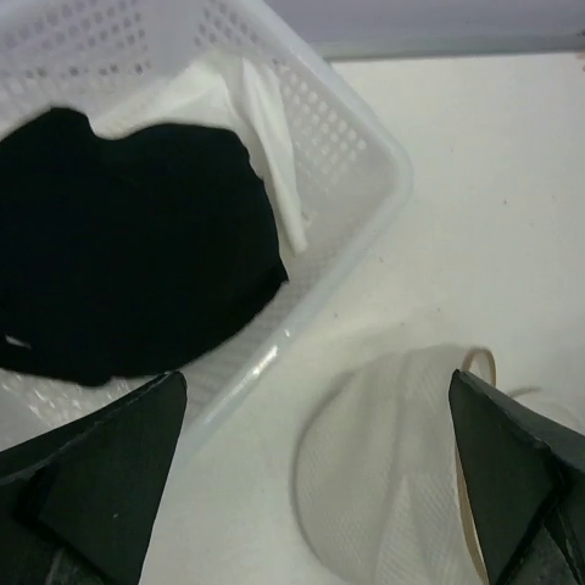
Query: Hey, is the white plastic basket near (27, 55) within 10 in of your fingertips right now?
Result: no
